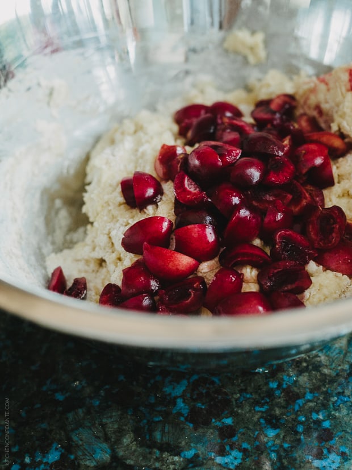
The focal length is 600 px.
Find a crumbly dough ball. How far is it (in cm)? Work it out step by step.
Pixel: (247, 45)
Opposite edges: (226, 36), (266, 53)
Apparent size = √((266 − 226)² + (53 − 36)²) = 43 px
True size ≈ 2.7 cm
Depth = focal length × true size ÷ apparent size = 600 × 2.7 ÷ 43 = 37.7 cm
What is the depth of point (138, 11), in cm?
36.4
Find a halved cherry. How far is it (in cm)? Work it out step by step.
Pixel: (243, 304)
Opposite edges: (214, 308), (269, 302)
Apparent size = √((269 − 214)² + (308 − 302)²) = 55 px
True size ≈ 2.4 cm
Depth = focal length × true size ÷ apparent size = 600 × 2.4 ÷ 55 = 26.2 cm
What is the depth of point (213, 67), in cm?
39.2
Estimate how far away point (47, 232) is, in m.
0.336
